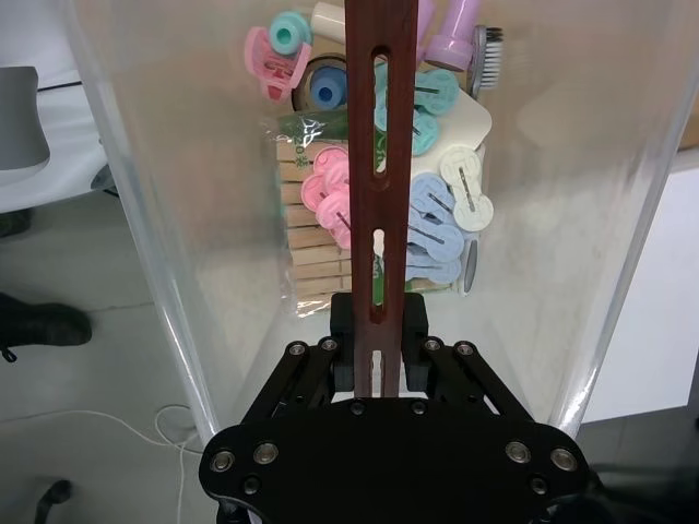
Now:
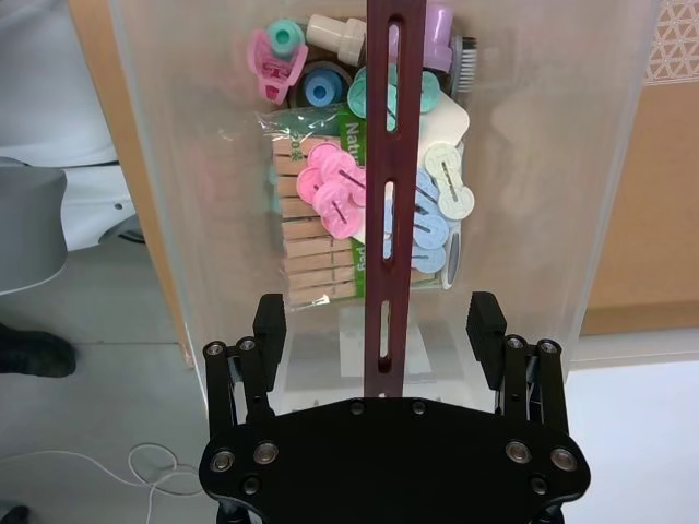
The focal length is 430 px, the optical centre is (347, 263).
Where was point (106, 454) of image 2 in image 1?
[133, 420]
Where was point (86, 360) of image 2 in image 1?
[102, 326]
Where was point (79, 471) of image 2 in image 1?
[110, 439]
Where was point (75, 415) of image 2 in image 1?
[99, 383]
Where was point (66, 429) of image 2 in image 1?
[91, 398]
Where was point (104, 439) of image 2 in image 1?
[129, 404]
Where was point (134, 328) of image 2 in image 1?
[142, 288]
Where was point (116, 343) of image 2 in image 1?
[126, 306]
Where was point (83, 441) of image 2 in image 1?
[110, 409]
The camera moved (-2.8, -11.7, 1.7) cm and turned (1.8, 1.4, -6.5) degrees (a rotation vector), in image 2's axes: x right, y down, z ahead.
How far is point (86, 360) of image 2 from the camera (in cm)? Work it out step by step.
In image 1: (102, 326)
Lens distortion: small
Corrected for the turn = (102, 326) rotated by (-1.8, -1.4, 6.5) degrees = (80, 312)
Disparity in y = 312 - 360 = -48 px
Pixels from centre = 312 - 263 = 49 px
Depth = (focal length * move down - pixels from centre * move ahead) / disparity = (430 * (-11.7) - 49 * 1.7) / (-48) = (-5031 - 83.3) / (-48) = -5114.3 / (-48) = 106.5 cm
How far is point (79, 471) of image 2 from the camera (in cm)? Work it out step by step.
In image 1: (110, 439)
Lens distortion: small
Corrected for the turn = (110, 439) rotated by (-1.8, -1.4, 6.5) degrees = (73, 428)
Disparity in y = 428 - 471 = -43 px
Pixels from centre = 428 - 263 = 165 px
Depth = (focal length * move down - pixels from centre * move ahead) / disparity = (430 * (-11.7) - 165 * 1.7) / (-43) = (-5031 - 280.5) / (-43) = -5311.5 / (-43) = 123.5 cm
